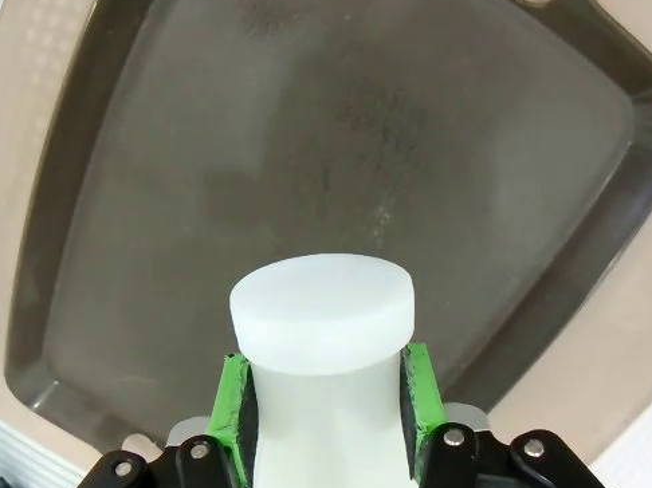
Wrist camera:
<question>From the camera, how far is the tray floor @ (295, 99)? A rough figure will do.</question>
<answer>23 cm</answer>
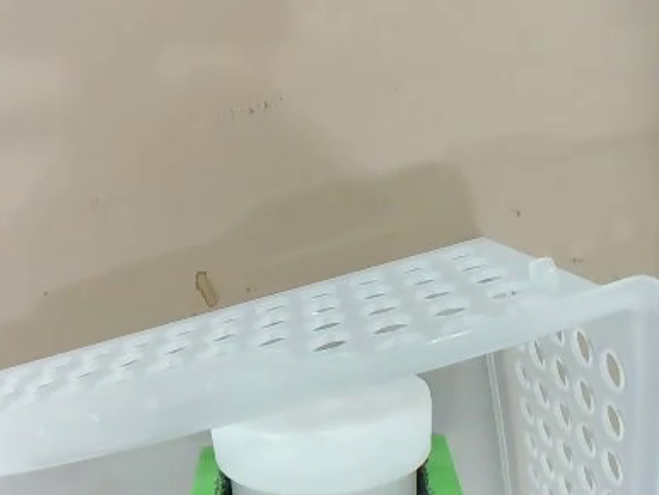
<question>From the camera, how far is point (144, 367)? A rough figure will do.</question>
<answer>11 cm</answer>
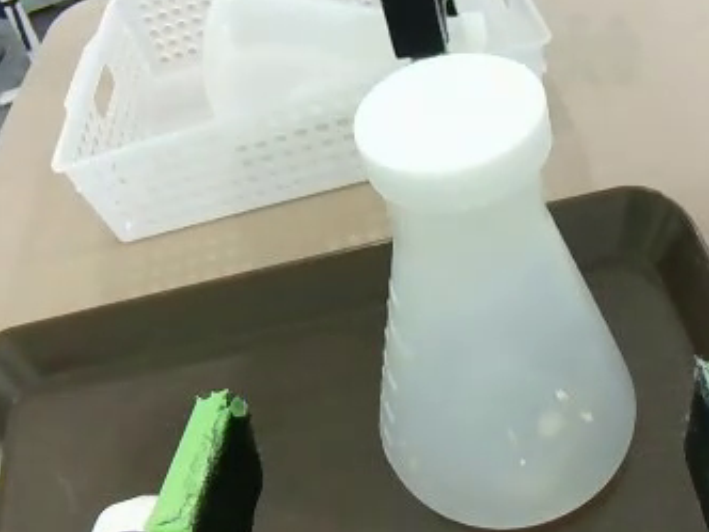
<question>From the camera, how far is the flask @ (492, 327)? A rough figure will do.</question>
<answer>22 cm</answer>
